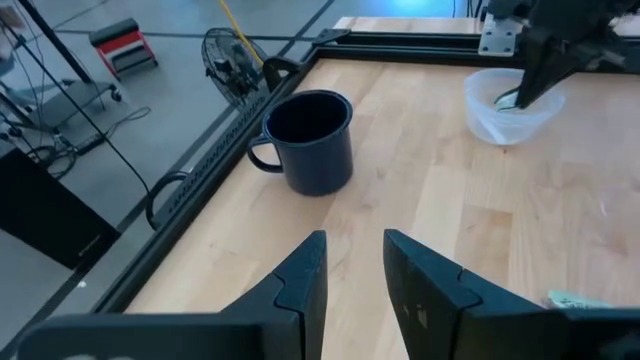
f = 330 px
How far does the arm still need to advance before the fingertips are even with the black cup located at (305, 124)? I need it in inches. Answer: Around 12 inches to go.
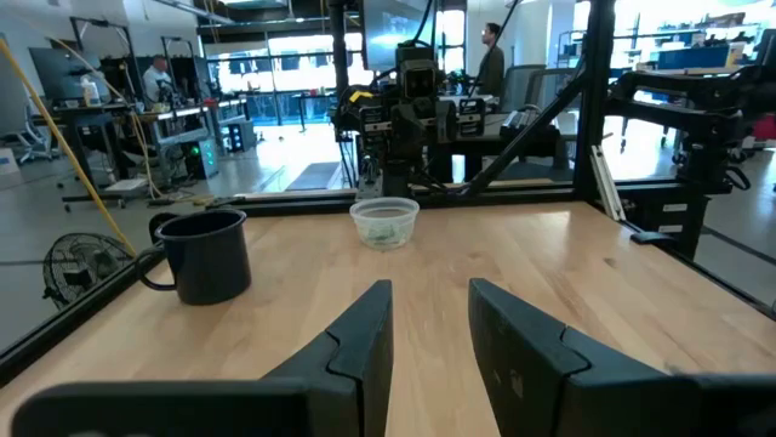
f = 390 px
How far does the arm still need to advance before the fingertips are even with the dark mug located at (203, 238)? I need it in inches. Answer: Around 12 inches to go.
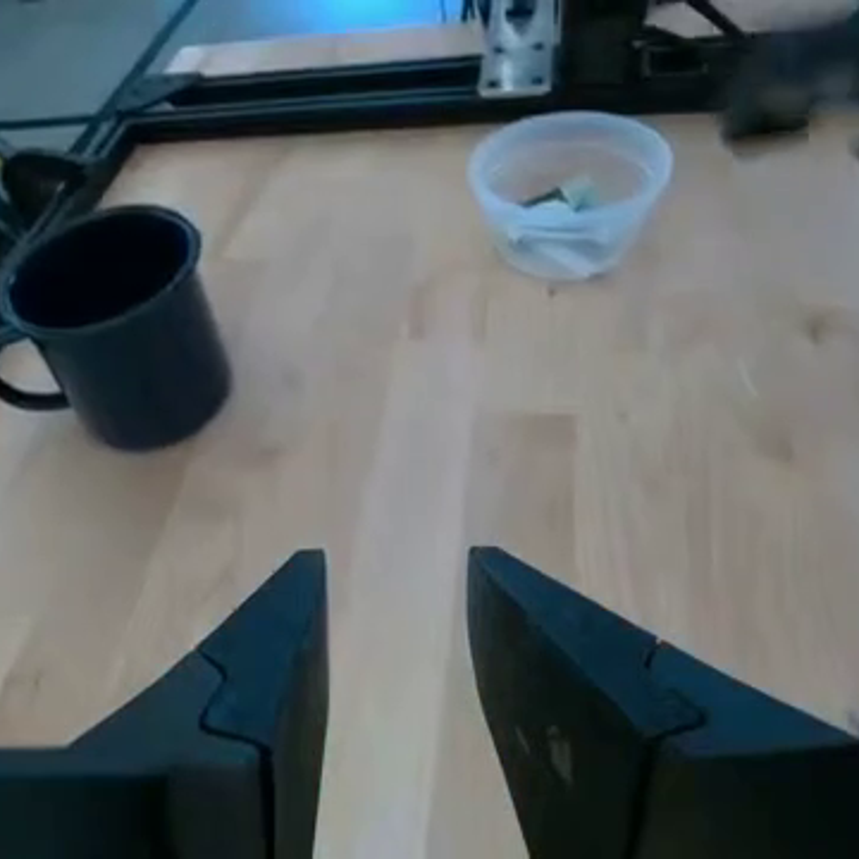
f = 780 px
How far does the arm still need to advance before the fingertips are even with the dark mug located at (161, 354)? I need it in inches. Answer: Around 10 inches to go.
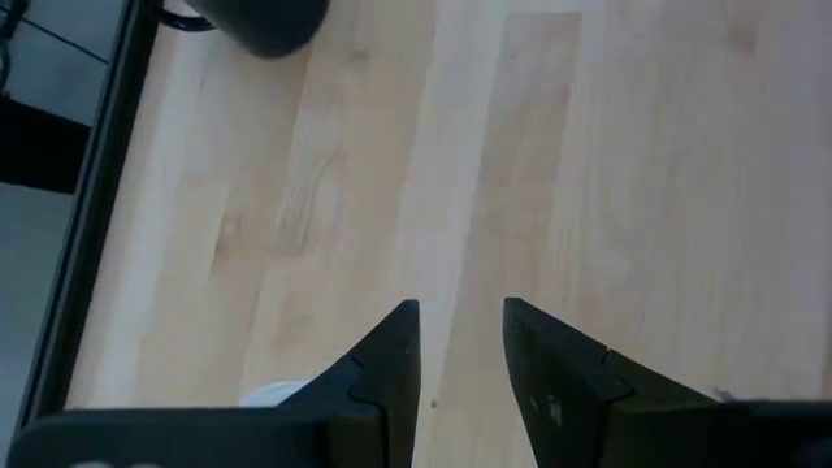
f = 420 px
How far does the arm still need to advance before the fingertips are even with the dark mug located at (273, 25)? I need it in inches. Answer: Around 9 inches to go.
